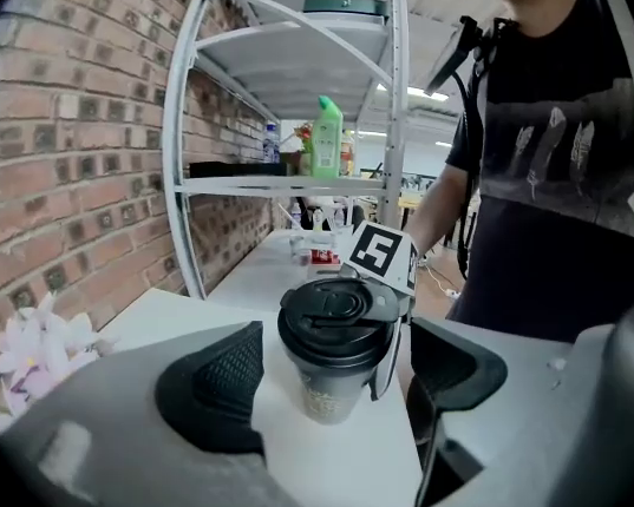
From where this photo was taken, how far away is the surface at (440,140) (m)? Answer in a sentence.
Answer: In camera coordinates, the surface at (440,140) has a depth of 3.523 meters.
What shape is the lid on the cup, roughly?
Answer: Round
Does the surface at (252,247) or the surface at (234,334) sit farther from the camera? Answer in a sentence.
Answer: Given the surface at (252,247) and the surface at (234,334), the farther one from the lens is the surface at (252,247).
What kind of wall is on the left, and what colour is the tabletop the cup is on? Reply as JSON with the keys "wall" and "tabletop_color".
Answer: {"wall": "brick", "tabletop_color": "white"}
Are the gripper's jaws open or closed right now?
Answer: Open
What distance separates the surface at (431,145) from the camera (m)? Answer in a sentence.
Answer: From the lens, the surface at (431,145) is about 3.897 meters away.
Who's closer to the camera, the surface at (209,324) or the black lid at (339,313)? Answer in a sentence.
Answer: Between the surface at (209,324) and the black lid at (339,313), the one more in the foreground is the black lid at (339,313).
